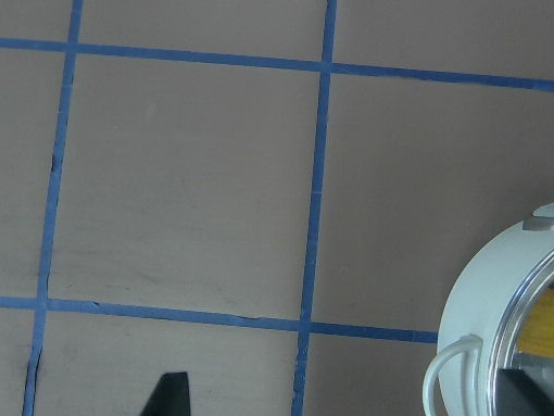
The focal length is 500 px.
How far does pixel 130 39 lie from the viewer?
47.5 centimetres

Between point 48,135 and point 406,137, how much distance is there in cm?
33.1

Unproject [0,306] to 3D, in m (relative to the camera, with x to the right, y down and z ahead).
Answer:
(-0.251, 0.090, 0.469)

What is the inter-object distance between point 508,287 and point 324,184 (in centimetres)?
18.7

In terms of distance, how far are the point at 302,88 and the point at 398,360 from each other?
0.261 meters

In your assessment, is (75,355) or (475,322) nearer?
(475,322)

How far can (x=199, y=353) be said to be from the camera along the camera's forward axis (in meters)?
0.456

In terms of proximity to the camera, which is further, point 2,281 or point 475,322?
point 2,281

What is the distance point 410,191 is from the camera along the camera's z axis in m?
0.452

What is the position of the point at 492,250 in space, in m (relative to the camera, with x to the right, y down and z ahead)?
(0.170, 0.033, 0.388)

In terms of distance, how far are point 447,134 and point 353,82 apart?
0.098 metres

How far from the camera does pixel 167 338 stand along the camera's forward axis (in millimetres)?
458

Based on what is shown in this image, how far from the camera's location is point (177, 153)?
1.531ft

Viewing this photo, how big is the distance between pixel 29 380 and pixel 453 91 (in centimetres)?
46.5

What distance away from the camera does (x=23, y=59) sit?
1.575 ft

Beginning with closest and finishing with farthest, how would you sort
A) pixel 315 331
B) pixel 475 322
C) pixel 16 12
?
pixel 475 322
pixel 315 331
pixel 16 12

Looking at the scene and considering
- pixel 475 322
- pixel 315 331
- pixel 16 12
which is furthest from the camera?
pixel 16 12

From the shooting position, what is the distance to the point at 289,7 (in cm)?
46.7

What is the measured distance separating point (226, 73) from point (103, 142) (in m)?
0.130

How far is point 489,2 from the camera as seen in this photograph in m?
0.455

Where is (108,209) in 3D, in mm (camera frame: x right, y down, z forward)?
(-154, 1, 468)

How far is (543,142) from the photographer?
0.447 m
